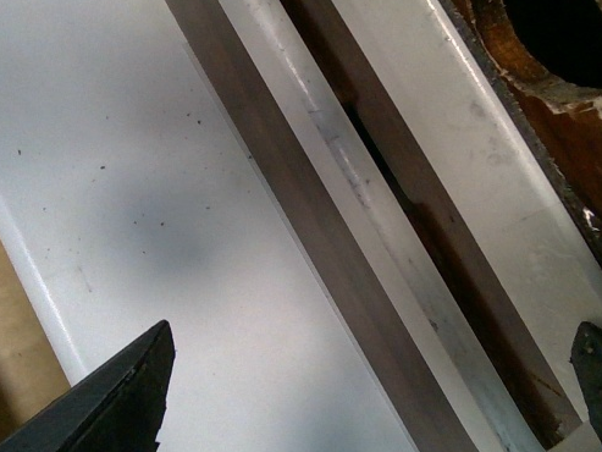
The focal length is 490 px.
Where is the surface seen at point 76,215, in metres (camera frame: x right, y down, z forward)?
(-0.108, -0.005, 0.240)

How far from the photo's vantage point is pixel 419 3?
0.10m

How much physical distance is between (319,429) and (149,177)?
0.15 meters

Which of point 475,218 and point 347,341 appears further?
point 347,341

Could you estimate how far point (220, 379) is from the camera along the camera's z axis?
0.23 m

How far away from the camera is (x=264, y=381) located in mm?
238

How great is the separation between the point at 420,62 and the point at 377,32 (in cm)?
1.5

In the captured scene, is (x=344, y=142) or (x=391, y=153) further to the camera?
(x=391, y=153)

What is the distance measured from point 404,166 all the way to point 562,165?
4.5cm

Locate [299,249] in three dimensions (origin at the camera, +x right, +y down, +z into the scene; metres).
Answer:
(0.000, 0.013, 0.257)

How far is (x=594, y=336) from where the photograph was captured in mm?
93

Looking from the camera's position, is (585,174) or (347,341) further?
(347,341)

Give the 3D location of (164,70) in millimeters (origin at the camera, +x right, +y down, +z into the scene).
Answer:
(-74, -84, 266)

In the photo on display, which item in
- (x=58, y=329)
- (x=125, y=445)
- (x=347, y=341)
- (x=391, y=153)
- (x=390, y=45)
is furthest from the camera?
(x=347, y=341)

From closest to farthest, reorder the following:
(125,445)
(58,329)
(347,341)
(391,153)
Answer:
1. (125,445)
2. (391,153)
3. (58,329)
4. (347,341)

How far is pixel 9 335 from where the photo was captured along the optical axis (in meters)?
0.88

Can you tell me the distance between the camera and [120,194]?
0.25 metres

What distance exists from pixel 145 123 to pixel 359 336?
0.15 meters

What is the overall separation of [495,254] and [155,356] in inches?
3.09

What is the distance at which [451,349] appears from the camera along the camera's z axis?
90 millimetres

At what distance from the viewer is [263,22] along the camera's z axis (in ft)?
0.38

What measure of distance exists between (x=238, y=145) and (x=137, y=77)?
0.06 m

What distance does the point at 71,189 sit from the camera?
9.52 inches
